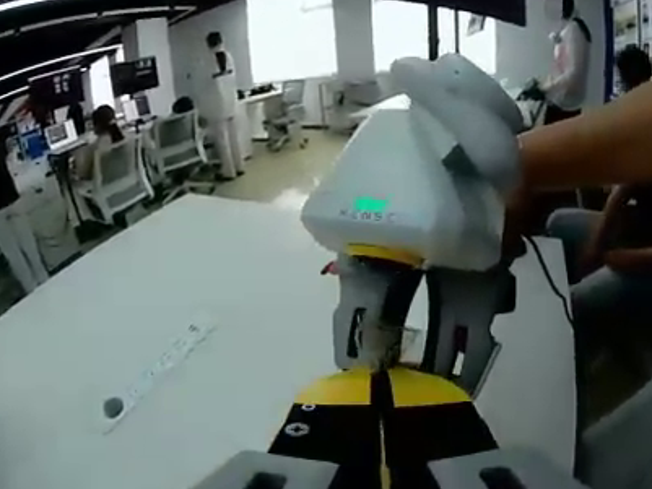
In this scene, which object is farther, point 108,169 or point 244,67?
point 244,67

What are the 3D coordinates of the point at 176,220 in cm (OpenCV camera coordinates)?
(-47.0, -6.5, 100.2)

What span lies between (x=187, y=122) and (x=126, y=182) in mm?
906

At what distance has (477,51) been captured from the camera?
141.04 inches

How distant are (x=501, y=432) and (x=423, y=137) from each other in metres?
0.39

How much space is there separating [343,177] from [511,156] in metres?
0.06

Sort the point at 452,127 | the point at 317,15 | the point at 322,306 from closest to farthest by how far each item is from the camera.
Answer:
the point at 452,127
the point at 322,306
the point at 317,15

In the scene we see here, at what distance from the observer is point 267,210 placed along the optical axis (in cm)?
97.6

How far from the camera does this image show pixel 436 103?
0.10m

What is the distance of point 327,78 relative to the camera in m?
4.67

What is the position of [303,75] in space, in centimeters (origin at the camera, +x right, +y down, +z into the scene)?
(-42.9, -263.7, 495.8)

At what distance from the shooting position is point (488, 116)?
0.302 feet

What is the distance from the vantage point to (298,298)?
0.62 m

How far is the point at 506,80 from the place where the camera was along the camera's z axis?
351.3cm

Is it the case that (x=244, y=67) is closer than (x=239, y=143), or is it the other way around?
(x=239, y=143)

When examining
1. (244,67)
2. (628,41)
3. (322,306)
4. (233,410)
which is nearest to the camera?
(233,410)

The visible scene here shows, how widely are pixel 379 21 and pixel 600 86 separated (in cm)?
319.4

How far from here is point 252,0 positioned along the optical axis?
4.69 meters

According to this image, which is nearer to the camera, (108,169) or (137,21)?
(108,169)

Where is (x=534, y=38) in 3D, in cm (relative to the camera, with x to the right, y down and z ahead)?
(253.5, -256.0, 312.7)

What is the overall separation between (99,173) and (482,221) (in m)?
2.63

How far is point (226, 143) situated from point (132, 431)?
3.48 m

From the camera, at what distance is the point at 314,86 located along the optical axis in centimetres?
471.1
